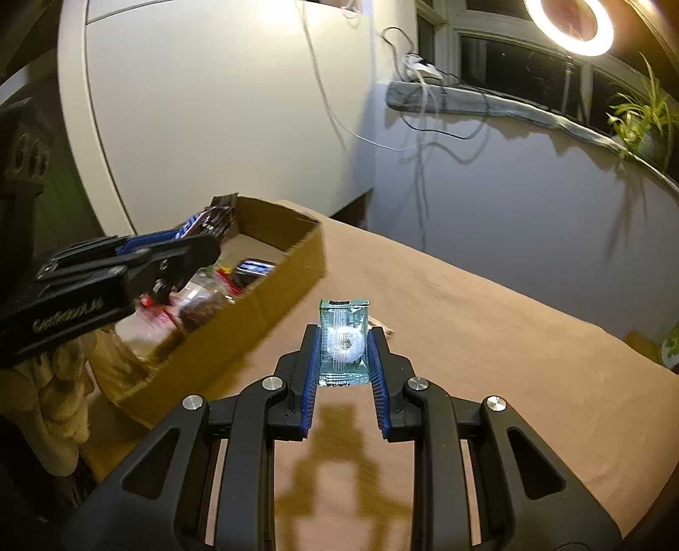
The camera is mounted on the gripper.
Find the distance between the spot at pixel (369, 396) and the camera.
It's 187 mm away.

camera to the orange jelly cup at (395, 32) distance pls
I don't see any orange jelly cup in this image.

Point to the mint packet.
(344, 341)

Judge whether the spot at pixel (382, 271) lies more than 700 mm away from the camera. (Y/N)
N

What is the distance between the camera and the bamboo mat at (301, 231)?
I can't answer that: there isn't a bamboo mat in the photo.

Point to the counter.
(509, 360)

